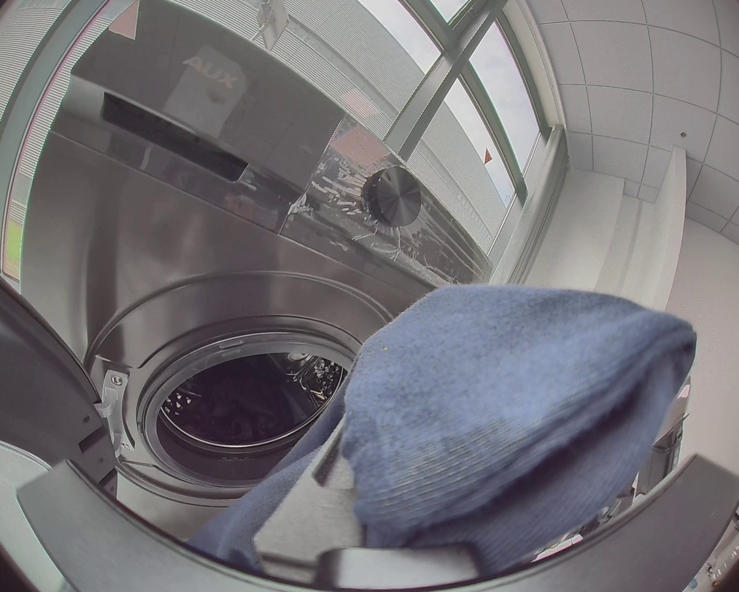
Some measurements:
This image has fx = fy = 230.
**Determine whether the point at (398,204) is positioned farther from the camera than the point at (227,193).**
Yes

**Report the point-to-point distance between the point at (227,193) and the point at (181,219).**
0.038 meters

**camera distance: the point at (322,351) less than the point at (480,146)?**
Yes

**Camera-to-point at (279,78) range?**
0.117 meters

**Less than 0.08 meters from the camera: is that where the point at (181,219) is?**
No

**is the camera less than 0.1 meters away from the point at (189,433)**
No

